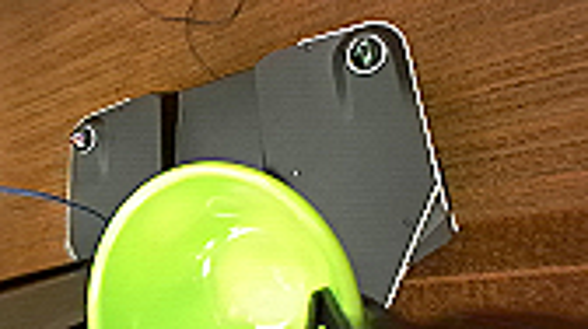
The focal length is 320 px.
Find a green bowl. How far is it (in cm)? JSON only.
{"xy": [218, 253], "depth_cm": 16.3}
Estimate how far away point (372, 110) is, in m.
0.43
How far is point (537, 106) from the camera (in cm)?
52.1
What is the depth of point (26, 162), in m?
0.96
